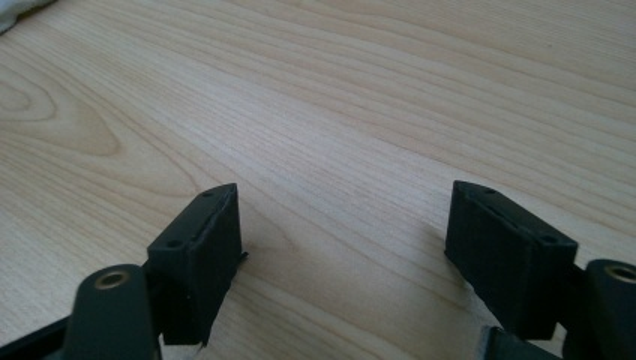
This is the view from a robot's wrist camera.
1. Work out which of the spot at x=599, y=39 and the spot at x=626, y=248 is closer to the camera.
The spot at x=626, y=248
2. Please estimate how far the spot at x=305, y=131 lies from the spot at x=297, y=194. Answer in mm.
29 mm
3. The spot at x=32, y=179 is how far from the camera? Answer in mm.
120 mm
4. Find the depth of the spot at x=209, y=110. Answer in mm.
138 mm
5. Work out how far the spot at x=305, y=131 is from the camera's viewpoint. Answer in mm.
133 mm
